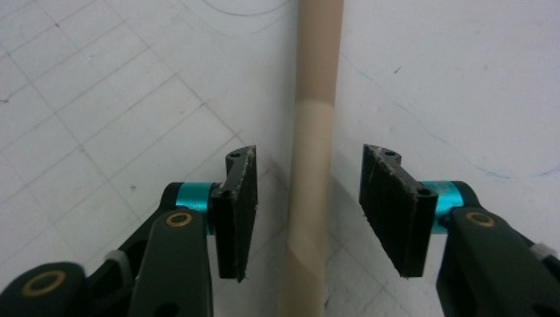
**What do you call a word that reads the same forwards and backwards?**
It is called a palindrome.

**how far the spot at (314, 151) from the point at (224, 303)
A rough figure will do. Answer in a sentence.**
A straight line from the spot at (314, 151) to the point at (224, 303) would be 6 cm long.

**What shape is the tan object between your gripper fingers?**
It is long, straight and narrow, like a rod.

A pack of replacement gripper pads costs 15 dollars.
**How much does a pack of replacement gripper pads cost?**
15 dollars

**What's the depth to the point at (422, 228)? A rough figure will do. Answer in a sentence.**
The scene depth at the point at (422, 228) is 7 cm.

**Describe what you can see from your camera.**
Two black gripper fingers with teal parts reach in from the bottom corners, on either side of a tan item that runs up the middle of the view. Beneath is a pale surface with faint grid lines on the left and a thin blue line on the right.

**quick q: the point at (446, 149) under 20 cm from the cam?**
Yes.

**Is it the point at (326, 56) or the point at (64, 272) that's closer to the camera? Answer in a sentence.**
Of the point at (326, 56) and the point at (64, 272), the lower depth value goes to the point at (64, 272).

